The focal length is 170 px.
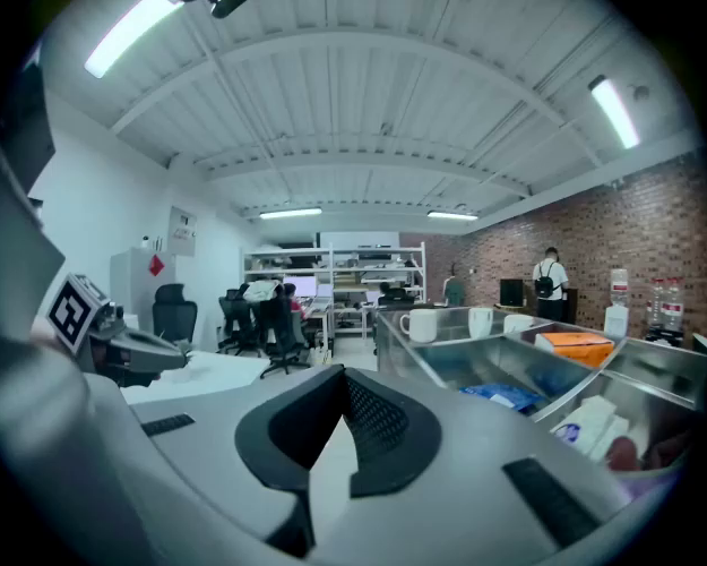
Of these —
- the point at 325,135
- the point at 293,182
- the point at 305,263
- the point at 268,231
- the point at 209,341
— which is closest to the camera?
the point at 325,135

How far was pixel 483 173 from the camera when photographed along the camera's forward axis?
2.074m

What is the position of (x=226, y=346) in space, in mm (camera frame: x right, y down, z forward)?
(-2217, 1136, 2458)

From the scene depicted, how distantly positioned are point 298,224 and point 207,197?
219.8 centimetres

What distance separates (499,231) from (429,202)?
68.08 inches

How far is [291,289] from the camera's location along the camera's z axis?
1.952 meters

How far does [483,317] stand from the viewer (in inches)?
18.07

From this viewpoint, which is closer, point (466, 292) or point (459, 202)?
point (459, 202)

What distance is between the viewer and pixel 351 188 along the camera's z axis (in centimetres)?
290.6

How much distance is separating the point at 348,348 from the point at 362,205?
2.926m

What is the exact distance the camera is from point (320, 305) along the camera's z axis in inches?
106.11

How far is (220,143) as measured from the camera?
52.94 inches

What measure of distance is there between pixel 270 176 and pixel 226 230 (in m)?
1.377

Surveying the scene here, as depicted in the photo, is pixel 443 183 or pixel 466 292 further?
pixel 466 292

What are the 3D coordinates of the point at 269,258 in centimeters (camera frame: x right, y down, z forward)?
(-208.5, -61.0, 395.3)

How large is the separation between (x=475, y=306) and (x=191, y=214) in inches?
234.41

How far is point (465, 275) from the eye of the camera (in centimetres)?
434.1

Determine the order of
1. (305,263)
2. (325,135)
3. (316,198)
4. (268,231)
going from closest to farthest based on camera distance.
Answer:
(325,135)
(316,198)
(268,231)
(305,263)

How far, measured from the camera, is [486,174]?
2.078 meters

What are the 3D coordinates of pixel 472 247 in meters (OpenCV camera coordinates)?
(3.169, -0.942, 4.015)

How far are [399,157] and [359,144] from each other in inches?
23.41

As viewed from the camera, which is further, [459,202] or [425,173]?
[459,202]

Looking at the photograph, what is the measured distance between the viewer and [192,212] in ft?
5.397
